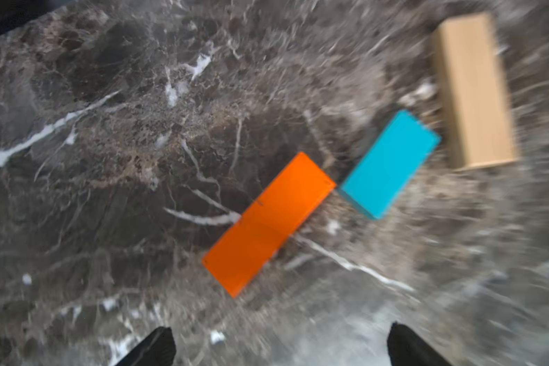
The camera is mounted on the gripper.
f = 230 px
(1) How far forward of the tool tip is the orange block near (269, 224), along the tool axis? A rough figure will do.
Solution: 6 centimeters.
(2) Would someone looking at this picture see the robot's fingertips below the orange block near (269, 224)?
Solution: Yes.
